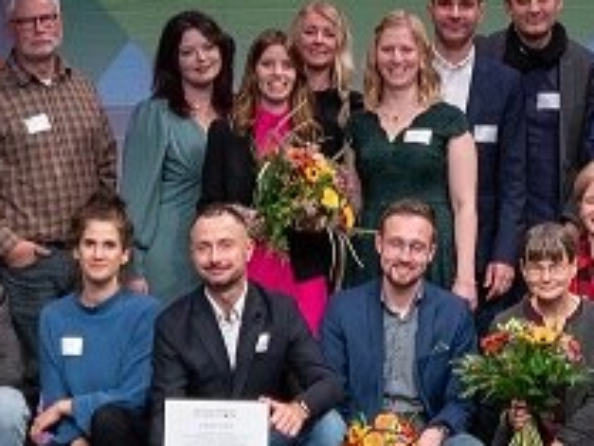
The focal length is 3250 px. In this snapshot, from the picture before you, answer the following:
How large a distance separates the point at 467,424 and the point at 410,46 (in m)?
1.08

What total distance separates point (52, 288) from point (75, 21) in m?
2.07

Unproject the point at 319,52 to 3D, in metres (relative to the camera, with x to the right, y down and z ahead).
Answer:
(0.06, -0.47, 8.88)

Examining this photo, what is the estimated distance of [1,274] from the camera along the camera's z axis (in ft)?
29.4

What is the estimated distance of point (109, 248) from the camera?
27.3ft

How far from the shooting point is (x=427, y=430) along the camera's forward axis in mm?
8173

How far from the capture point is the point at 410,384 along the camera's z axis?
8331mm

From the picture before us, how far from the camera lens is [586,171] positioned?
333 inches

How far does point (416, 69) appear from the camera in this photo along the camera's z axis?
876cm

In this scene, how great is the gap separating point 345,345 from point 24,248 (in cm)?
103

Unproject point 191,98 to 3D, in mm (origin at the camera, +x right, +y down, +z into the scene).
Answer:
(-288, -343, 8938)

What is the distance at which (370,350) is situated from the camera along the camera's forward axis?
8.30 metres

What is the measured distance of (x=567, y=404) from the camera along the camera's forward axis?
8.25 m

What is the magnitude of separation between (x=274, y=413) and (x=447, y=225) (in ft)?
3.18

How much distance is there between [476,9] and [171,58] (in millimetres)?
861

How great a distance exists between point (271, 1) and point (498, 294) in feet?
7.08

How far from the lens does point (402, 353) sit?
833 cm

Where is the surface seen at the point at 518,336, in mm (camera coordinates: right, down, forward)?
(550, 282, 8048)
